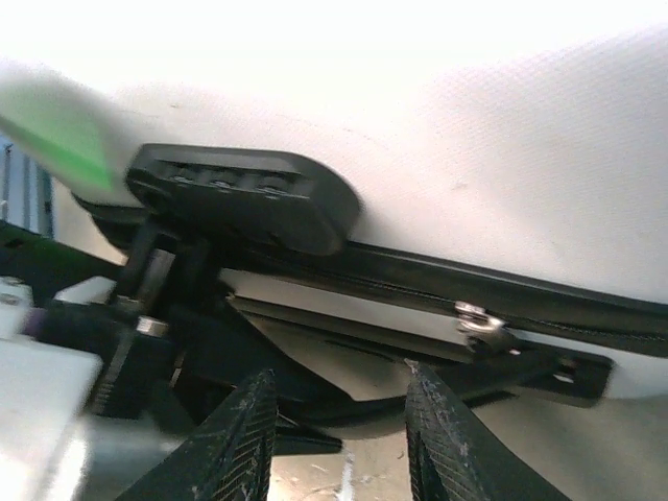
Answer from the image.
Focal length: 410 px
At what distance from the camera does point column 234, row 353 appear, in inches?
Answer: 5.5 in
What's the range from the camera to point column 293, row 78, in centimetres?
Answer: 7.9 cm
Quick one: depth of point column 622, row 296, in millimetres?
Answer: 98 mm
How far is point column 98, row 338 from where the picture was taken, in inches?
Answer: 4.0 in
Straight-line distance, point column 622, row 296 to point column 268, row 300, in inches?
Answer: 6.2 in
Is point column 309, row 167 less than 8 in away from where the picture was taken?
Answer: yes
